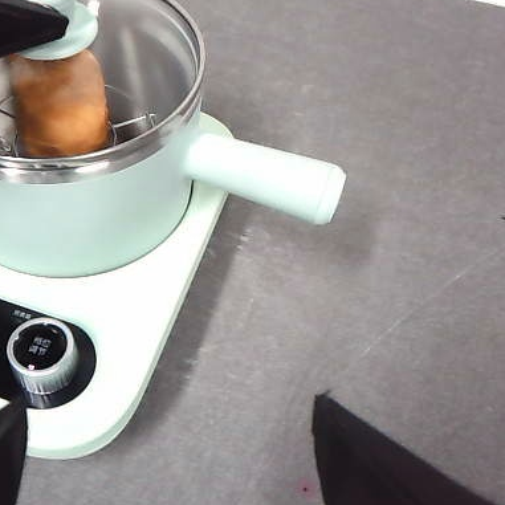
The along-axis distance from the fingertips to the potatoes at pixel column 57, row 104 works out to 21 cm.
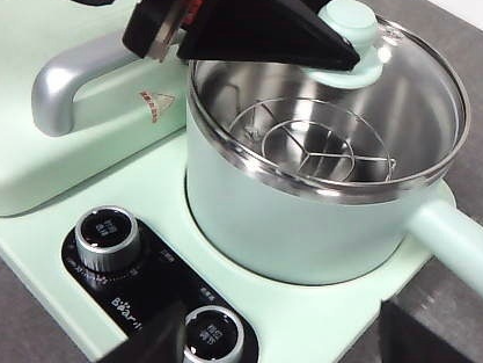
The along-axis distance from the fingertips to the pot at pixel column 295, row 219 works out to 13 cm.
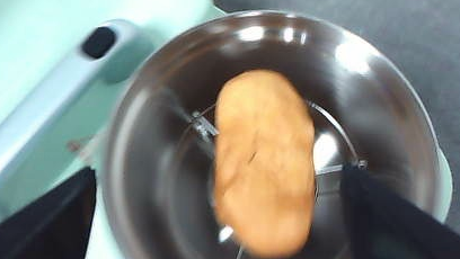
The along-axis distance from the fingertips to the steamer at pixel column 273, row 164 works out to 9 cm.
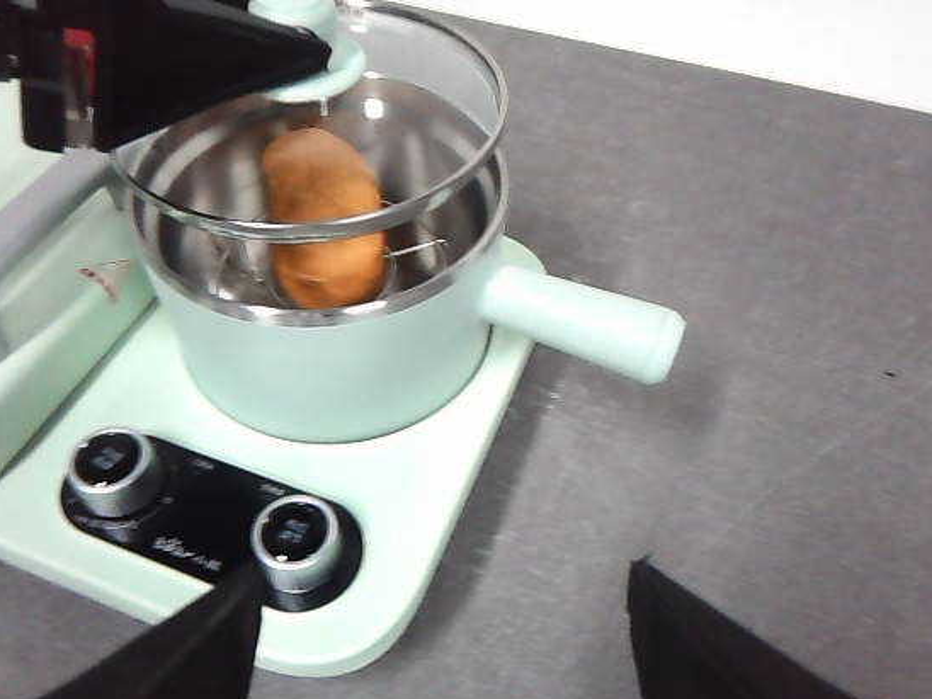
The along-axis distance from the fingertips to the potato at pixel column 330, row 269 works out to 21 cm.
